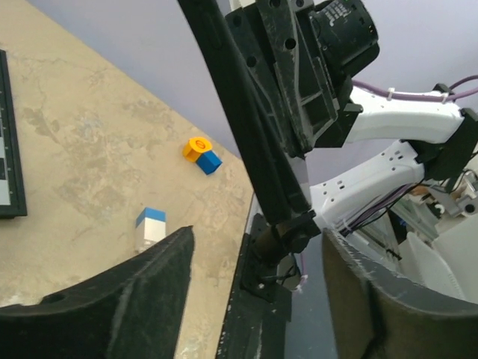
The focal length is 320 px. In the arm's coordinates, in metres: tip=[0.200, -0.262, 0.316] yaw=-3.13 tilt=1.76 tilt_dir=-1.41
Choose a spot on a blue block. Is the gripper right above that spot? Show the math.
Blue block: pixel (151, 213)
Where the gripper would land: (257, 234)
Error right in the image ≈ -0.011 m
Error up in the image ≈ 0.258 m
Image right, in the arm's axes = (cos(yaw), sin(yaw)) = (cos(-3.13), sin(-3.13)) = (-1.000, -0.012)
Image up, in the arm's axes = (-sin(yaw), cos(yaw)) = (0.012, -1.000)
Move = error right × image right + error up × image up = -0.011 × (-1.000, -0.012) + 0.258 × (0.012, -1.000) = (0.014, -0.258) m
Target = tip + move = (0.200, -0.262) + (0.014, -0.258) = (0.214, -0.520) m
Length of the move = √(0.014² + (-0.258)²) = 0.258 m
Lined up (within 0.02 m)? 0.258 ≥ 0.02, so no
